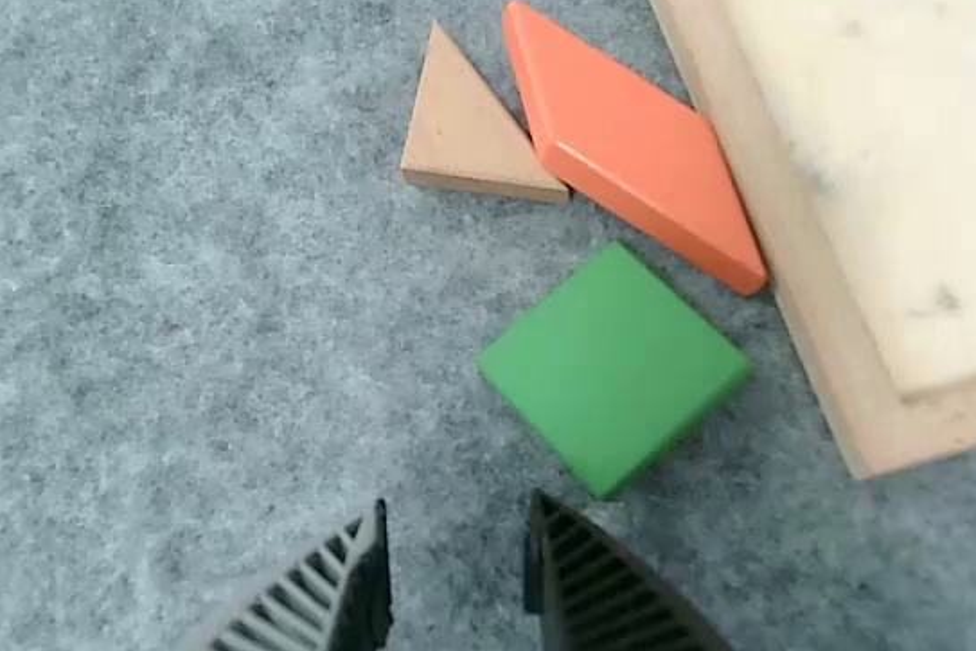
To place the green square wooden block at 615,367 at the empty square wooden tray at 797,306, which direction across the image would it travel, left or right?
right
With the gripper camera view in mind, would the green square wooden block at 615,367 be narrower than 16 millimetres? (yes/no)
no
